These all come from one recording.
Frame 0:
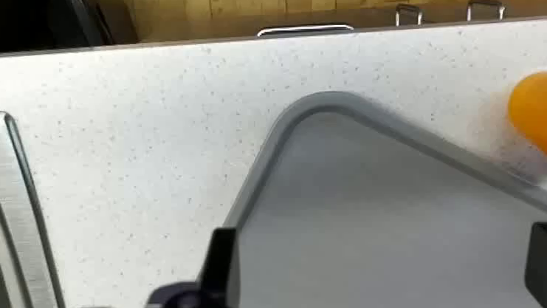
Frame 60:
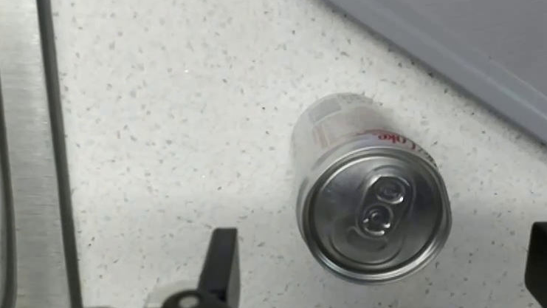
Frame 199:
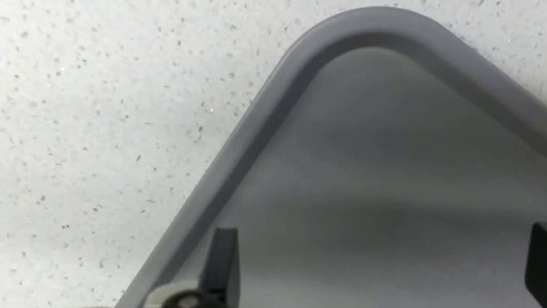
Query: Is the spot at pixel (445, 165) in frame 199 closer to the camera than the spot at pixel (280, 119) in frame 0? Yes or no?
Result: yes
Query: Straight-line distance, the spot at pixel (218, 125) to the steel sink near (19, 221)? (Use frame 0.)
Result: 19.8 cm
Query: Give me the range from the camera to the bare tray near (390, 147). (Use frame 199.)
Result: 29.9 cm
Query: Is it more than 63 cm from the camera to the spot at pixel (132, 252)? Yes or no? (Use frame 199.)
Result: no
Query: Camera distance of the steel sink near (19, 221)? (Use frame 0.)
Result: 48.2 cm
